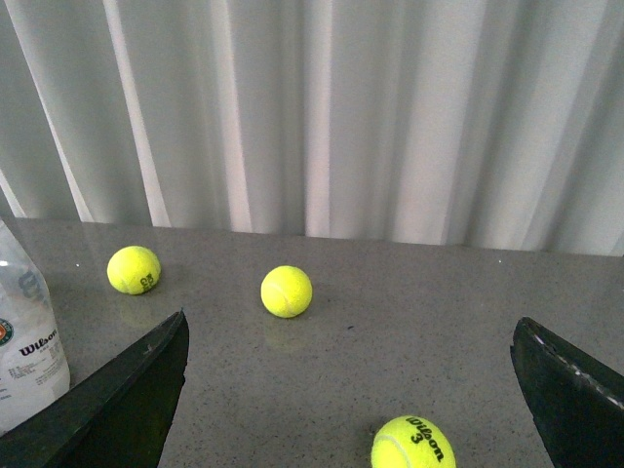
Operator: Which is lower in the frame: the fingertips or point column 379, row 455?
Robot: point column 379, row 455
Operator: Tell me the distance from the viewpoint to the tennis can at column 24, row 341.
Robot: 33.2 cm
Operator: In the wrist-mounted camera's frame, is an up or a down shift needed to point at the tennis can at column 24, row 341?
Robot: down
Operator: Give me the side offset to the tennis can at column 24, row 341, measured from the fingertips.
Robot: left by 25.7 cm
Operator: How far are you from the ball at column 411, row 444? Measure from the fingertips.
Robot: 25.3 cm
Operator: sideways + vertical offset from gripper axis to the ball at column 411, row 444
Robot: right by 6.9 cm, down by 21.9 cm
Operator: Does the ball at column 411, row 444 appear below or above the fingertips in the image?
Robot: below
